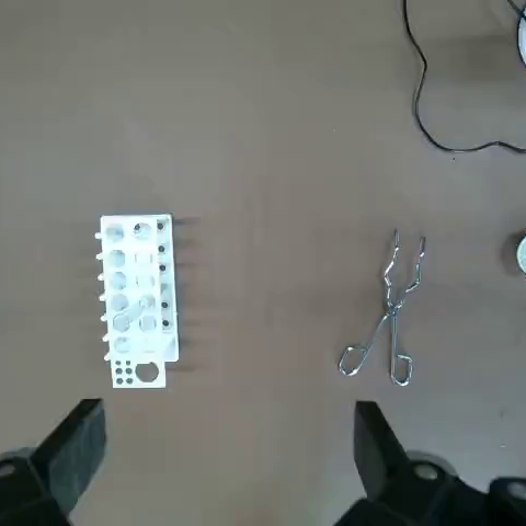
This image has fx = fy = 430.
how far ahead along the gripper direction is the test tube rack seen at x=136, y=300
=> Close to 37.9 centimeters.
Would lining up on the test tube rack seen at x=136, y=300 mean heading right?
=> nope
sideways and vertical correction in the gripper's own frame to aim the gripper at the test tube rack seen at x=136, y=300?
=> It's 14.9 centimeters to the left and 3.8 centimeters down in the gripper's frame.
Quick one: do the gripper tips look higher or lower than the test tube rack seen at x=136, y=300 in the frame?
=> The gripper tips are lower in the frame.
